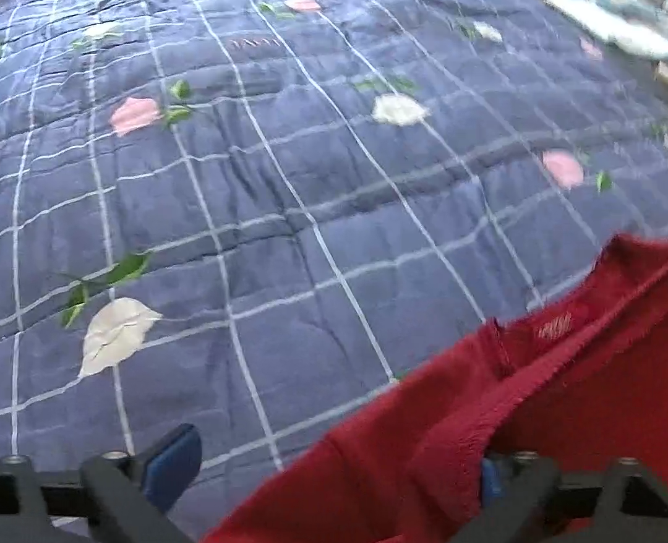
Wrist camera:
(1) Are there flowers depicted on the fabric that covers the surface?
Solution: Yes, the fabric is decorated with flowers.
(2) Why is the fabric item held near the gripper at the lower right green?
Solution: The fabric item at the lower right is not green; it is red.
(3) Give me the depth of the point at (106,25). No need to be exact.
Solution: about 46 cm
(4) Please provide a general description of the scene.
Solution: A blue quilted cover with white grid lines and a pattern of pink and white flowers fills most of the view. A red piece of fabric lies at the lower right. Dark gripper fingers with blue pads are visible along the bottom edge.
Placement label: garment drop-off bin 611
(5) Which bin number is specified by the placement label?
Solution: The placement label specifies bin 611.
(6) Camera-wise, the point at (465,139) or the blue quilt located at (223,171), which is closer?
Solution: the blue quilt located at (223,171)
